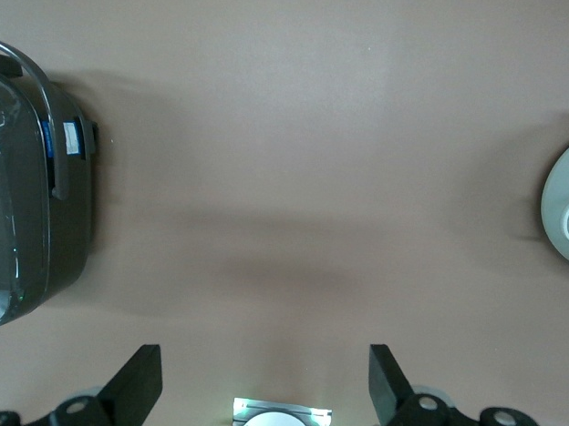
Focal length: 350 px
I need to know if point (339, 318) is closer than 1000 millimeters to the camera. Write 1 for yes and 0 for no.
1
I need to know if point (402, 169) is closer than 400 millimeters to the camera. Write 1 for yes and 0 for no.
0
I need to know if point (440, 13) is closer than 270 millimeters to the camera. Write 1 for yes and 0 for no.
0
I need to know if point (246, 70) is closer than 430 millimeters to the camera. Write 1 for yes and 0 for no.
0
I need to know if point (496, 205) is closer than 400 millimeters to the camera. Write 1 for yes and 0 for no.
0
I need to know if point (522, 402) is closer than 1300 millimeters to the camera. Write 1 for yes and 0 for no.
1
